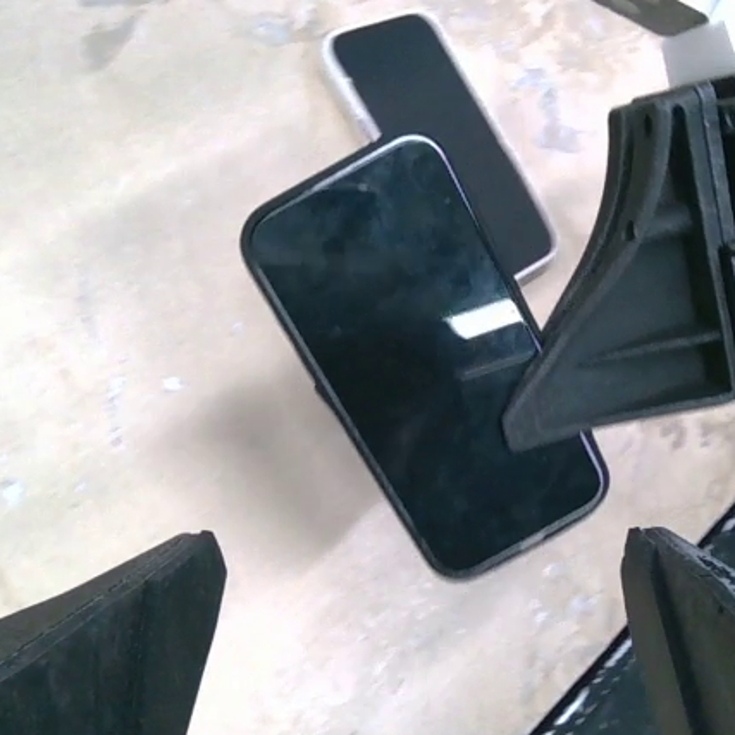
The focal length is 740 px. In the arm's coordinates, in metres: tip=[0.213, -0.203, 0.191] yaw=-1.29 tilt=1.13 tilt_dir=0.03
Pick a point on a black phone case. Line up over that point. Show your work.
Black phone case: pixel (379, 145)
Spot straight below the gripper: (230, 572)
Gap right in the image ≈ 0.010 m
Gap up in the image ≈ 0.127 m
Image right, in the arm's axes = (cos(yaw), sin(yaw)) = (cos(-1.29), sin(-1.29)) = (0.277, -0.961)
Image up, in the arm's axes = (-sin(yaw), cos(yaw)) = (0.961, 0.277)
Move = gap right · image right + gap up · image up = 0.010 · (0.277, -0.961) + 0.127 · (0.961, 0.277) = (0.125, 0.026) m
New position = tip + move = (0.213, -0.203) + (0.125, 0.026) = (0.338, -0.177) m
Distance to move = √(0.125² + 0.026²) = 0.128 m
Lined up before moving (within 0.02 m)? 0.128 ≥ 0.02, so no
